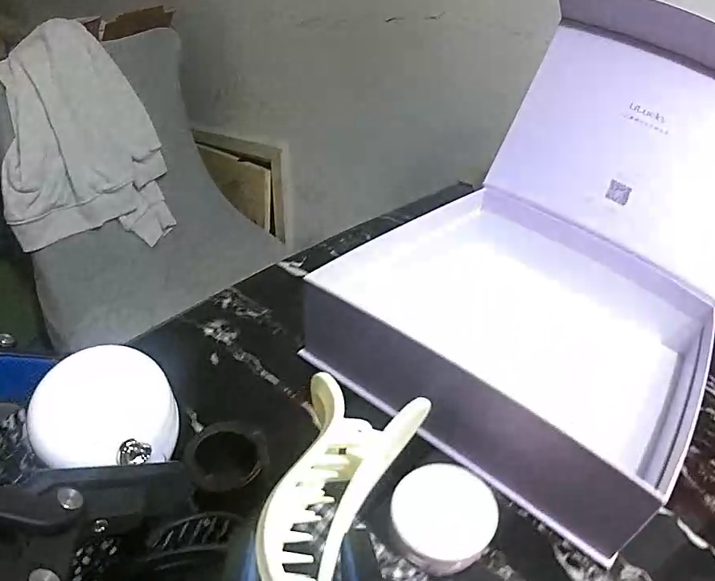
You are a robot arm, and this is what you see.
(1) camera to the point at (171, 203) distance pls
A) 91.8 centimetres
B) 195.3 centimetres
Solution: A)
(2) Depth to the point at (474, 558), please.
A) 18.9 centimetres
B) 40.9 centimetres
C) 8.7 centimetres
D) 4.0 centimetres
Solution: A)
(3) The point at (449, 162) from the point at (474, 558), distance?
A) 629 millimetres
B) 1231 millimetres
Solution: A)
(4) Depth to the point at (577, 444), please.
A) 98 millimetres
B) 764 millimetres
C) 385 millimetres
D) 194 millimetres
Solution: D)
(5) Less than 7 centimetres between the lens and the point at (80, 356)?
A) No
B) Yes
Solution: A)
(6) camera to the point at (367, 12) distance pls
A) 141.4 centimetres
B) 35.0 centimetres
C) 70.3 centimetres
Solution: C)
